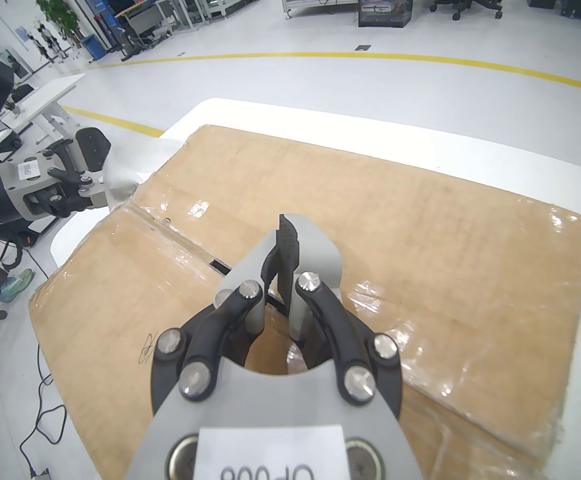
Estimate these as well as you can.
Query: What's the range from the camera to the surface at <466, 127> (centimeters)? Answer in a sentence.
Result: From the lens, the surface at <466, 127> is about 111.0 centimeters away.
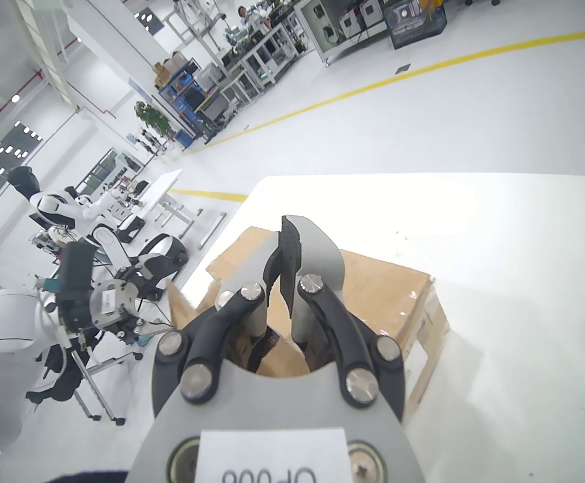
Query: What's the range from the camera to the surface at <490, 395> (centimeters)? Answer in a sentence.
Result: From the lens, the surface at <490, 395> is about 21.7 centimeters away.
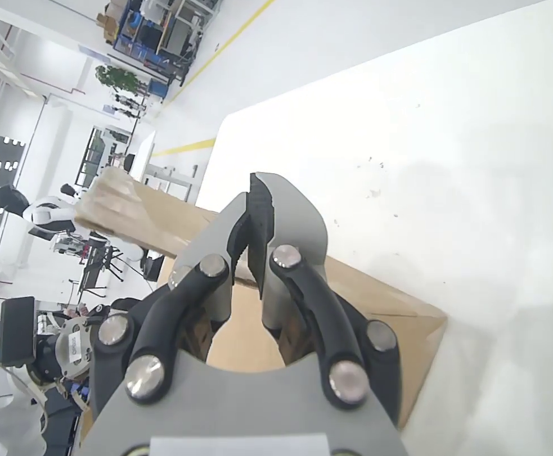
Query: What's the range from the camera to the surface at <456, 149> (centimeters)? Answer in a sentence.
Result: From the lens, the surface at <456, 149> is about 25.0 centimeters away.
